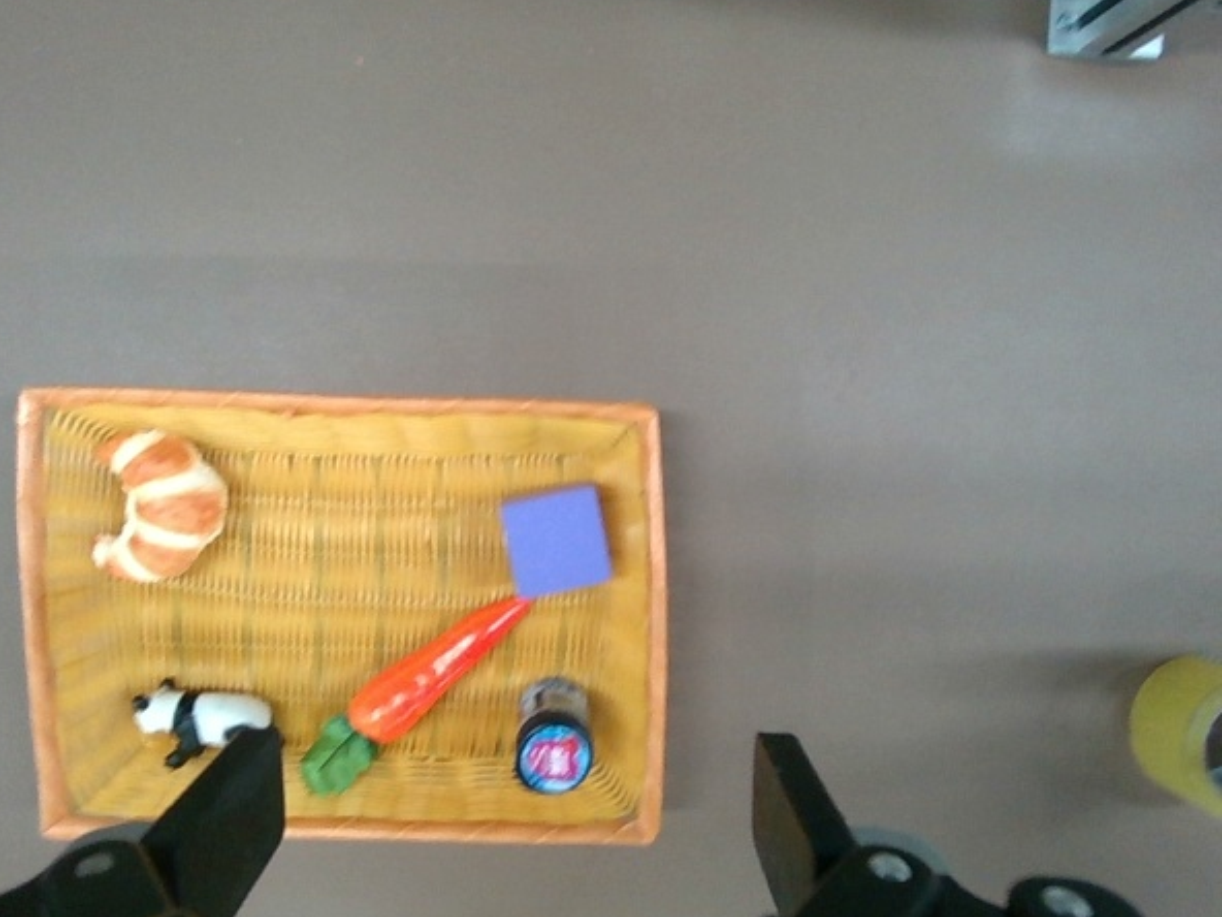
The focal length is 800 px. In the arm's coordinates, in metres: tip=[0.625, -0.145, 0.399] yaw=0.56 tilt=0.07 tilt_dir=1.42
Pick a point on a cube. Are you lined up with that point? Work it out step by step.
Cube: at (554, 529)
Spot straight below the gripper: (526, 561)
Gap right in the picture ≈ 0.017 m
Gap up in the picture ≈ 0.019 m
Picture right, in the arm's axes = (cos(yaw), sin(yaw)) = (cos(0.56), sin(0.56)) = (0.847, 0.531)
Picture up, in the arm's axes = (-sin(yaw), cos(yaw)) = (-0.531, 0.847)
Move = gap right · picture right + gap up · picture up = 0.017 · (0.847, 0.531) + 0.019 · (-0.531, 0.847) = (0.004, 0.025) m
New position = tip + move = (0.625, -0.145) + (0.004, 0.025) = (0.629, -0.120) m
Length of the move = √(0.004² + 0.025²) = 0.025 m
Lined up (within 0.02 m)? 0.025 ≥ 0.02, so no
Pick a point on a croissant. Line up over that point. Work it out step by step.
Croissant: at (174, 488)
Spot straight below the gripper: (526, 561)
Gap right in the picture ≈ -0.223 m
Gap up in the picture ≈ 0.050 m
Picture right, in the arm's axes = (cos(yaw), sin(yaw)) = (cos(0.56), sin(0.56)) = (0.847, 0.531)
Picture up, in the arm's axes = (-sin(yaw), cos(yaw)) = (-0.531, 0.847)
Move = gap right · picture right + gap up · picture up = -0.223 · (0.847, 0.531) + 0.050 · (-0.531, 0.847) = (-0.215, -0.076) m
New position = tip + move = (0.625, -0.145) + (-0.215, -0.076) = (0.410, -0.221) m
Length of the move = √((-0.215)² + (-0.076)²) = 0.228 m
Lined up to begin with (within 0.02 m)? 0.228 ≥ 0.02, so no
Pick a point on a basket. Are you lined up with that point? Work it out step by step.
Basket: at (358, 546)
Spot straight below the gripper: (526, 561)
Gap right in the picture ≈ -0.119 m
Gap up in the picture ≈ 0.005 m
Picture right, in the arm's axes = (cos(yaw), sin(yaw)) = (cos(0.56), sin(0.56)) = (0.847, 0.531)
Picture up, in the arm's axes = (-sin(yaw), cos(yaw)) = (-0.531, 0.847)
Move = gap right · picture right + gap up · picture up = -0.119 · (0.847, 0.531) + 0.005 · (-0.531, 0.847) = (-0.103, -0.059) m
New position = tip + move = (0.625, -0.145) + (-0.103, -0.059) = (0.522, -0.204) m
Length of the move = √((-0.103)² + (-0.059)²) = 0.119 m
Lined up (within 0.02 m)? 0.119 ≥ 0.02, so no
